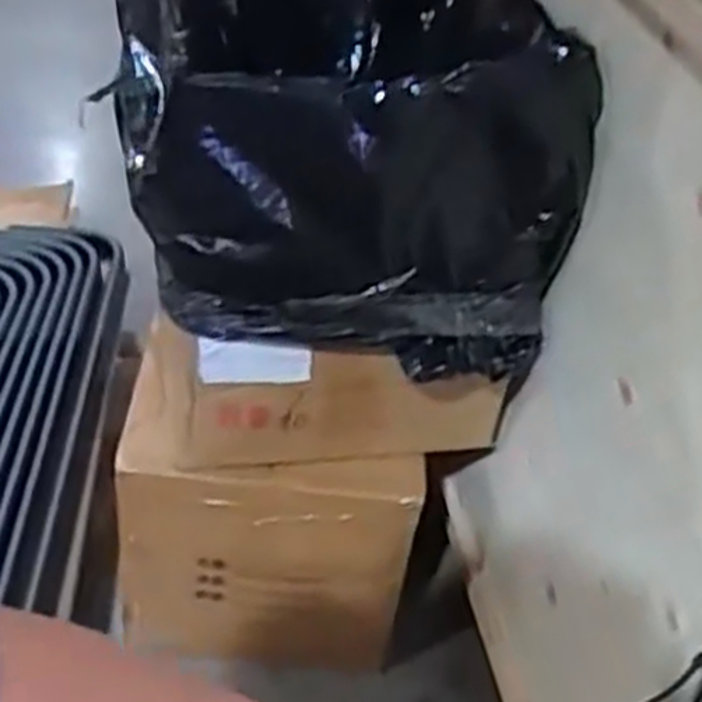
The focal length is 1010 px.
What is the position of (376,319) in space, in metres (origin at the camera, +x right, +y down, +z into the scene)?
(0.022, -0.028, 0.896)

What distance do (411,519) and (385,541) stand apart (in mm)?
45

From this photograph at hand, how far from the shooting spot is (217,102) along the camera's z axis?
0.751 meters

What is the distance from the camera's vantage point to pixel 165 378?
1.193 metres

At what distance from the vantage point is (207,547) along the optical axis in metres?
1.065

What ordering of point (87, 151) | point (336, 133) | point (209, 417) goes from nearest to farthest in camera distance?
1. point (336, 133)
2. point (209, 417)
3. point (87, 151)

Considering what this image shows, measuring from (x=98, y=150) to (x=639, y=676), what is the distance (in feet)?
5.045

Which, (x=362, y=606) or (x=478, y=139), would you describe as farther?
(x=362, y=606)

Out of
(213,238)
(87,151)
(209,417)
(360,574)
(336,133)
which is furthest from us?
(87,151)

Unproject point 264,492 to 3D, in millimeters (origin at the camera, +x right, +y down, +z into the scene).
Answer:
(-87, 143, 1013)

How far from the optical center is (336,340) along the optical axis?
0.914 m

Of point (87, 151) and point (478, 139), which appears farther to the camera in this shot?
point (87, 151)

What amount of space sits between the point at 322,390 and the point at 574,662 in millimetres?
339

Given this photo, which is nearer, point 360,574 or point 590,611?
point 590,611

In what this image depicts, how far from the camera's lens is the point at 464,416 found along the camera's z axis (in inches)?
39.97

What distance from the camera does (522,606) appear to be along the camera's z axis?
3.603ft

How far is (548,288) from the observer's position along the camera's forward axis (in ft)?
3.068

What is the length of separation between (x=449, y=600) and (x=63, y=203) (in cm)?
91.5

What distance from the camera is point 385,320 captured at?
0.900 m

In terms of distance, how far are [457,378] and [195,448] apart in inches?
10.68

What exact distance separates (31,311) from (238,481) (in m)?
0.619

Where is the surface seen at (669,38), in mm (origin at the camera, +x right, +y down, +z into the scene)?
(229, -226, 752)

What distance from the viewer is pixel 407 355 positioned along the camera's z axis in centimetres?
93.8
